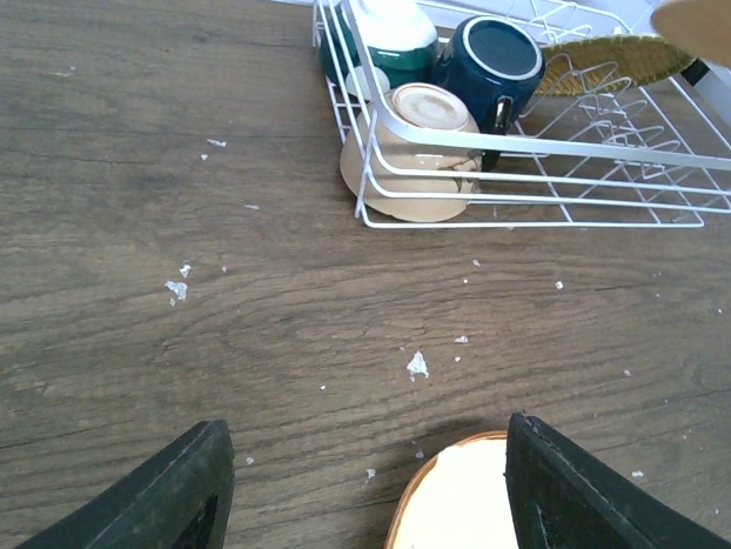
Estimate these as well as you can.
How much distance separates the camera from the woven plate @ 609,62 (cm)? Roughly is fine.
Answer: around 42 cm
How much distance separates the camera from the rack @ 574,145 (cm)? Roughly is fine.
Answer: around 30 cm
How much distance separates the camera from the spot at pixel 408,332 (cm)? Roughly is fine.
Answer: around 32 cm
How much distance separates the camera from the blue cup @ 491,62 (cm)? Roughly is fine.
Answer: around 36 cm
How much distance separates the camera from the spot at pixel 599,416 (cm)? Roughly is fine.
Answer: around 33 cm
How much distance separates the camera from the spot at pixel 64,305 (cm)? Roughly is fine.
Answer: around 27 cm
